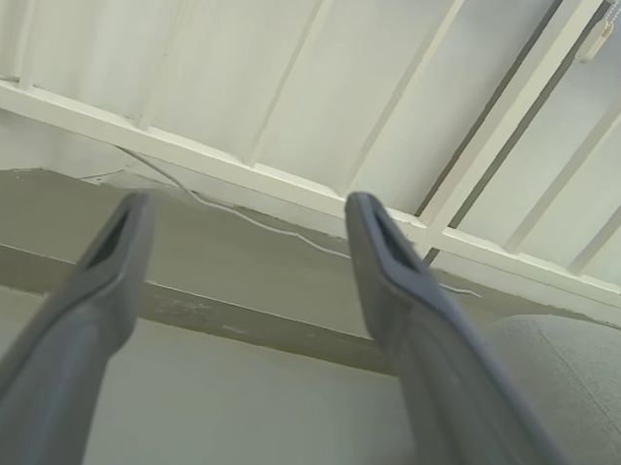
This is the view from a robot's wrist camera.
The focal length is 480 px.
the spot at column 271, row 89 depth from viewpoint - 0.964 metres.
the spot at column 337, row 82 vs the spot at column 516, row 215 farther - The spot at column 516, row 215.
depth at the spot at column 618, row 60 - 0.974 metres.
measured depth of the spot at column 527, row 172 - 1.123 metres.
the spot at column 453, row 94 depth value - 1.049 metres.
